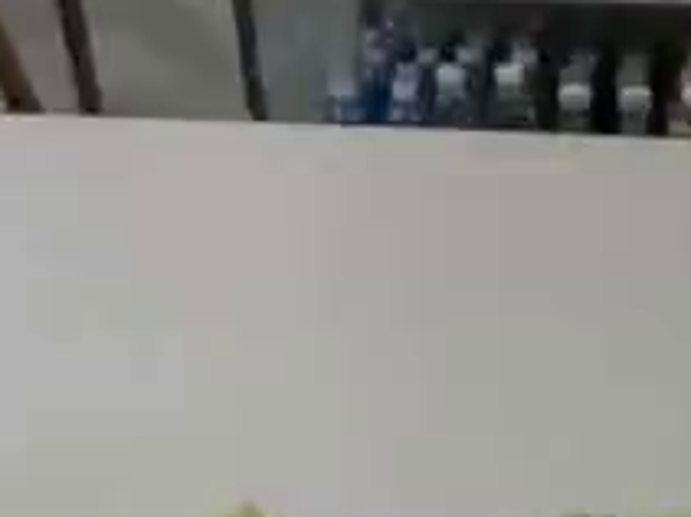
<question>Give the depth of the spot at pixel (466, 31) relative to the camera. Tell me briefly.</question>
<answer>Somewhere near 1.494 m.</answer>
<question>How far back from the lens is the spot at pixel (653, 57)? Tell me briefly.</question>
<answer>About 1.409 m from the camera.</answer>
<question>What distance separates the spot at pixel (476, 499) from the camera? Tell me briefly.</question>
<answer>About 0.314 m.</answer>
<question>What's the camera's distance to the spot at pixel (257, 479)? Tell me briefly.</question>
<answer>Around 0.335 m.</answer>
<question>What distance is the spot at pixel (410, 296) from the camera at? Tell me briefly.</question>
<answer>0.429 m, roughly.</answer>
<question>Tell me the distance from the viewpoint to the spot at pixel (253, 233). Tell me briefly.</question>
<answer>Looks like 0.493 m.</answer>
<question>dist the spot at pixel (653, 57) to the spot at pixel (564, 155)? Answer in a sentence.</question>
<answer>The distance is about 0.939 m.</answer>
